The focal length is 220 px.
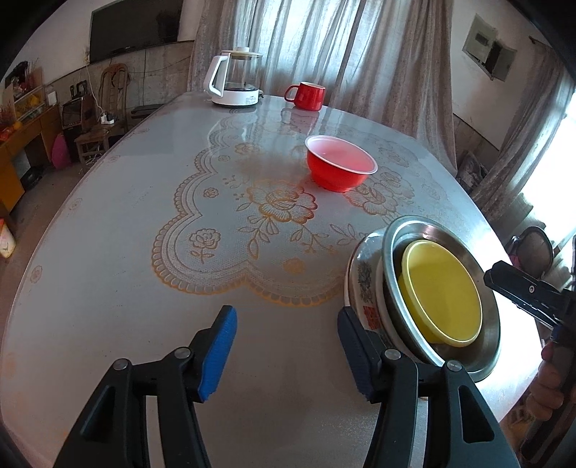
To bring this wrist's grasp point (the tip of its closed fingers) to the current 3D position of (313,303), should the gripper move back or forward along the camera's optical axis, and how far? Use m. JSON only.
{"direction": "forward", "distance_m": 0.064}

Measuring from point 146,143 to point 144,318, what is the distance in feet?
1.091

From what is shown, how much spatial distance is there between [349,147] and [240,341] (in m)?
0.322

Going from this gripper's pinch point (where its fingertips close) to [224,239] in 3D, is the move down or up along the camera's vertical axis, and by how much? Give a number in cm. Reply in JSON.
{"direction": "up", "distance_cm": 4.6}

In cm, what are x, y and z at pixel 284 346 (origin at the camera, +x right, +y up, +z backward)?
(-0.1, -7.7, -16.6)

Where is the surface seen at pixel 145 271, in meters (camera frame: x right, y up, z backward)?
(-0.130, -0.019, -0.175)

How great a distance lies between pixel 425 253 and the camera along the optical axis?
19.2 centimetres

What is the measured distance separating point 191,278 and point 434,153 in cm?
208.8

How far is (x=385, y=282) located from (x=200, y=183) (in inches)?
9.65

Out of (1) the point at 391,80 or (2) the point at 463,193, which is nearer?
(2) the point at 463,193

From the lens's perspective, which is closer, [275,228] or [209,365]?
[209,365]

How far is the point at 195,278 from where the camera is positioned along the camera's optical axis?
185 millimetres

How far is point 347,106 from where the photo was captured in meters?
1.500

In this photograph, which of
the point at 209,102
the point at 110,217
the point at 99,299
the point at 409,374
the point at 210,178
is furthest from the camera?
the point at 209,102

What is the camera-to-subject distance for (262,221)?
0.800 ft

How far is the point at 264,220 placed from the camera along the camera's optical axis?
0.806 ft

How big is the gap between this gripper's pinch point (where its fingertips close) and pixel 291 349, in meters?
0.056

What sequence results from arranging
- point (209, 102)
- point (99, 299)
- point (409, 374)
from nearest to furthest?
point (409, 374)
point (99, 299)
point (209, 102)

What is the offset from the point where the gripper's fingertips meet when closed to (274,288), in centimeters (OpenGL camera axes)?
(-1.0, 0.1, -6.6)

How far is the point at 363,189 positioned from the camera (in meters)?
0.340

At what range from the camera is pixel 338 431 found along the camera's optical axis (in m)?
0.126

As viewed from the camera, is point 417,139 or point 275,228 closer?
point 275,228

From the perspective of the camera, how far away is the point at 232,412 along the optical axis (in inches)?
4.92

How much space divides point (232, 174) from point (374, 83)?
1.710m

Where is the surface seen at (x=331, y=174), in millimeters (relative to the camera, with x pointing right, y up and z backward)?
(61, 102, -281)

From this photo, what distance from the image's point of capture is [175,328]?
0.504 feet

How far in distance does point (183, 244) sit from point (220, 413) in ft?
0.515
